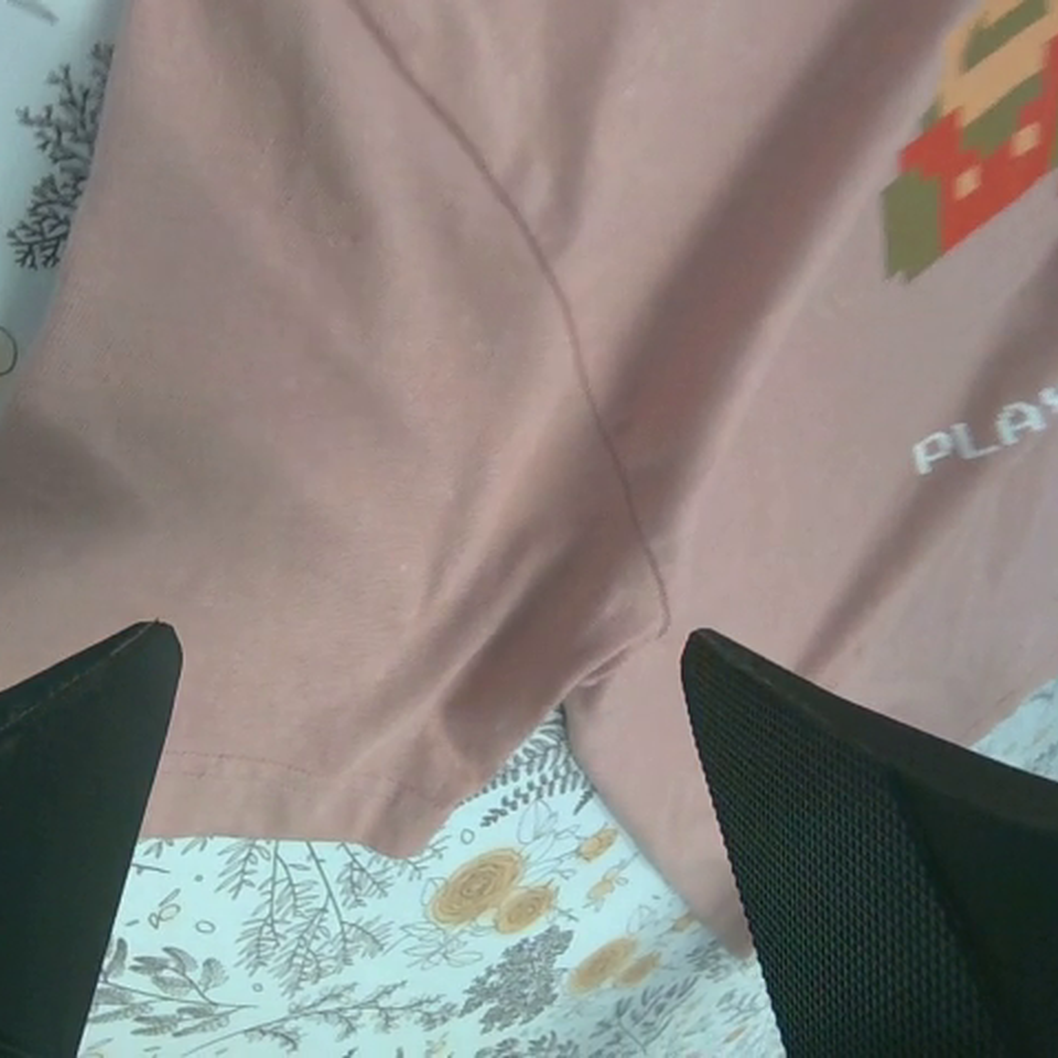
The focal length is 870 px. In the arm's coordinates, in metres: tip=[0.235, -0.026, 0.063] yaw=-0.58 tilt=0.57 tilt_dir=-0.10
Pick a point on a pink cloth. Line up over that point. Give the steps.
Pink cloth: pixel (488, 358)
Going straight down, the gripper lands at: (306, 496)
Gap right in the picture ≈ 0.045 m
Gap up in the picture ≈ 0.023 m
Picture right, in the arm's axes = (cos(yaw), sin(yaw)) = (cos(-0.58), sin(-0.58)) = (0.836, -0.548)
Picture up, in the arm's axes = (-sin(yaw), cos(yaw)) = (0.548, 0.836)
Move = gap right · picture right + gap up · picture up = 0.045 · (0.836, -0.548) + 0.023 · (0.548, 0.836) = (0.050, -0.005) m
Target = tip + move = (0.235, -0.026) + (0.050, -0.005) = (0.285, -0.031) m
Distance to move = √(0.050² + (-0.005)²) = 0.050 m
Lined up already (within 0.02 m)? 0.050 ≥ 0.02, so no
